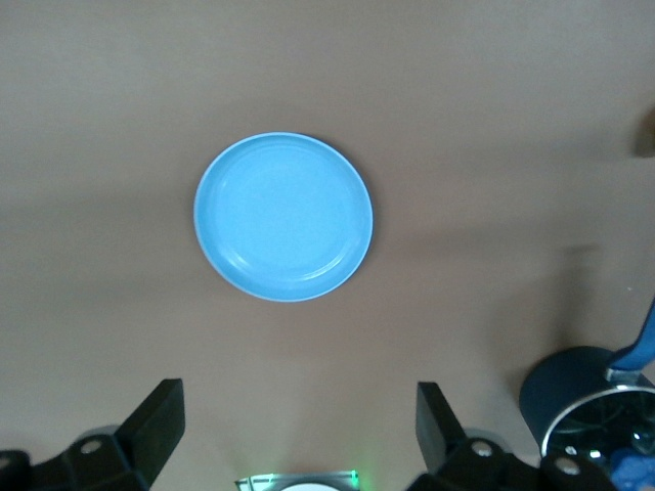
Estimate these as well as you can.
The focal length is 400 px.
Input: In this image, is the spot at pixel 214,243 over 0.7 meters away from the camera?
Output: no
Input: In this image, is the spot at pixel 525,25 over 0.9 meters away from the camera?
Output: no
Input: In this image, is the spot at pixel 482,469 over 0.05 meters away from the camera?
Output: yes
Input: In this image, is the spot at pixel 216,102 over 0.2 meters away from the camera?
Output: yes
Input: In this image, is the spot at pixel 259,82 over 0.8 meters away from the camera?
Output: no
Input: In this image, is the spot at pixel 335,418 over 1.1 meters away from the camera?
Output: no
